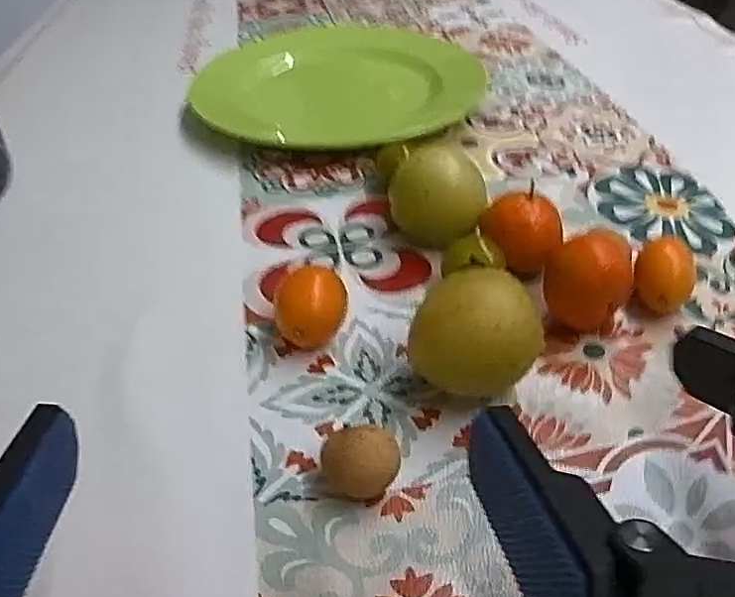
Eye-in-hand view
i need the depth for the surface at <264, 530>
19.5 centimetres.

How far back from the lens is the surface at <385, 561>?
18.6 centimetres.

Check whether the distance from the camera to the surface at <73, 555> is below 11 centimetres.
No.

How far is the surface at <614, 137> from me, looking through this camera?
38.8 centimetres.

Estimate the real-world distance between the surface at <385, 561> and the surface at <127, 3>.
77.1 centimetres.

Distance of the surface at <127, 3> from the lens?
69.8 centimetres.

